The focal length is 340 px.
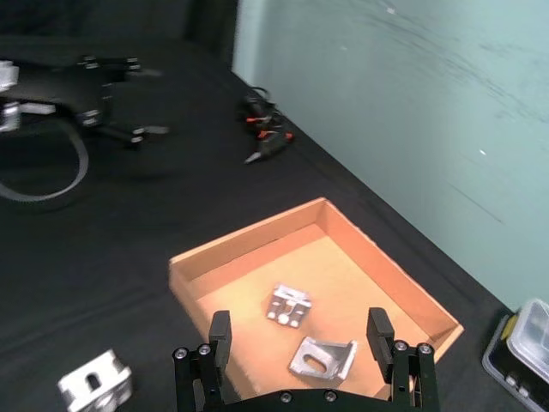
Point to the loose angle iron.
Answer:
(95,390)

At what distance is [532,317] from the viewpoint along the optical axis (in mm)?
339

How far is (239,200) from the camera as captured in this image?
0.430 m

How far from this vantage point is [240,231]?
33.9 centimetres

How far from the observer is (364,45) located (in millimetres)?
764

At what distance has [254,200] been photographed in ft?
1.435

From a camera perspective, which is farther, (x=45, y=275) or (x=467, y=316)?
(x=467, y=316)

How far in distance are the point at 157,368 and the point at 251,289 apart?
4.34 inches

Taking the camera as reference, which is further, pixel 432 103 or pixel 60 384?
pixel 432 103

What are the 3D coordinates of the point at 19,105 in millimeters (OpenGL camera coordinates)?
(-218, 87, -287)

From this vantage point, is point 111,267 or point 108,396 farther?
point 111,267

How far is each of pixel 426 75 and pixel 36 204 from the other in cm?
69.2

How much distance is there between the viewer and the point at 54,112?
30.2cm

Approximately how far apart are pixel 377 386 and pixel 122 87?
0.559 metres

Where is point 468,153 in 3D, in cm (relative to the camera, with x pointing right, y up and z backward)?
(37.7, 10.3, -64.8)

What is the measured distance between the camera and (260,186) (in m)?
0.461

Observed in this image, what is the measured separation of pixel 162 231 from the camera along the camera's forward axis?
14.35 inches
